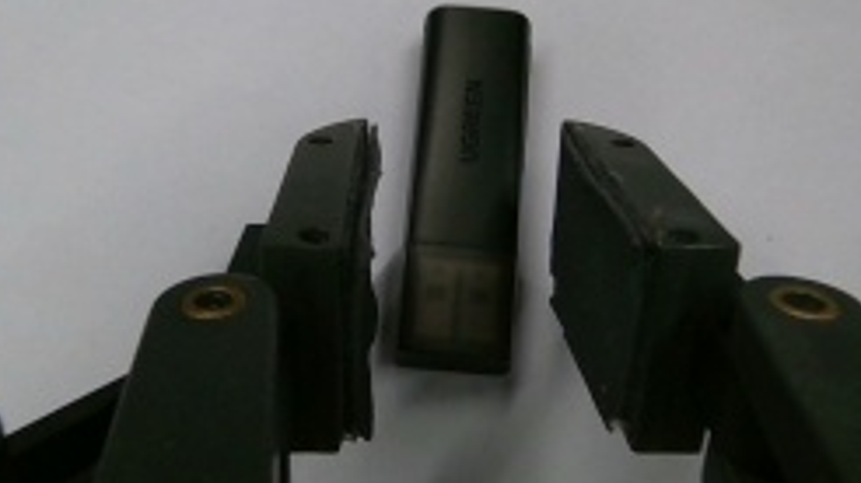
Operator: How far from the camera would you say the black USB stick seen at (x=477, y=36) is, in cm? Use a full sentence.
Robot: The distance from the camera to the black USB stick seen at (x=477, y=36) is 12.7cm.
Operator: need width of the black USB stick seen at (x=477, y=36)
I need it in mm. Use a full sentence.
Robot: To fit around the black USB stick seen at (x=477, y=36), the fingers should spread 15mm.
